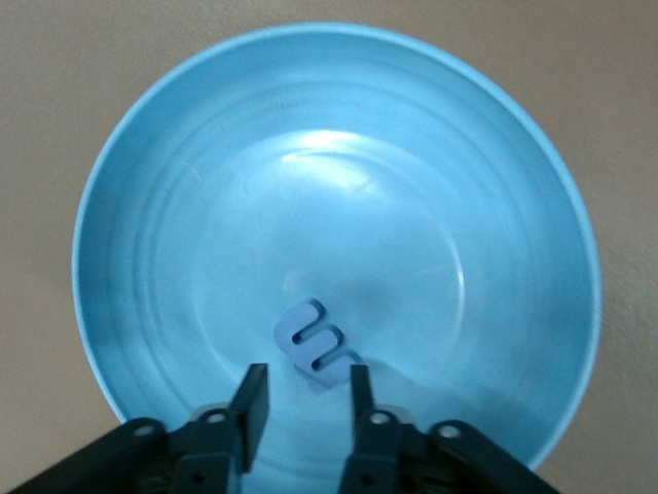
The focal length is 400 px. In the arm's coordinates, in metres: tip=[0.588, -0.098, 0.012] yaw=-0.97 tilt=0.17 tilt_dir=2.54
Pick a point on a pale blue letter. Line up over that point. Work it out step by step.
Pale blue letter: at (318, 345)
Going straight down, the gripper lands at: (312, 390)
Gap right in the picture ≈ 0.004 m
Gap up in the picture ≈ 0.022 m
Picture right, in the arm's axes = (cos(yaw), sin(yaw)) = (cos(-0.97), sin(-0.97)) = (0.565, -0.825)
Picture up, in the arm's axes = (-sin(yaw), cos(yaw)) = (0.825, 0.565)
Move = gap right × picture right + gap up × picture up = 0.004 × (0.565, -0.825) + 0.022 × (0.825, 0.565) = (0.020, 0.009) m
New position = tip + move = (0.588, -0.098) + (0.020, 0.009) = (0.608, -0.089) m
Distance to move = √(0.020² + 0.009²) = 0.022 m
Lined up before moving (within 0.02 m)? 0.022 ≥ 0.02, so no
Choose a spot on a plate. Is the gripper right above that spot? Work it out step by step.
Plate: at (494, 186)
Going straight down, the gripper lands at: (312, 390)
Gap right in the picture ≈ 0.070 m
Gap up in the picture ≈ 0.086 m
Picture right, in the arm's axes = (cos(yaw), sin(yaw)) = (cos(-0.97), sin(-0.97)) = (0.565, -0.825)
Picture up, in the arm's axes = (-sin(yaw), cos(yaw)) = (0.825, 0.565)
Move = gap right × picture right + gap up × picture up = 0.070 × (0.565, -0.825) + 0.086 × (0.825, 0.565) = (0.110, -0.009) m
New position = tip + move = (0.588, -0.098) + (0.110, -0.009) = (0.698, -0.107) m
Distance to move = √(0.110² + (-0.009)²) = 0.110 m
Lined up (within 0.02 m)? 0.110 ≥ 0.02, so no
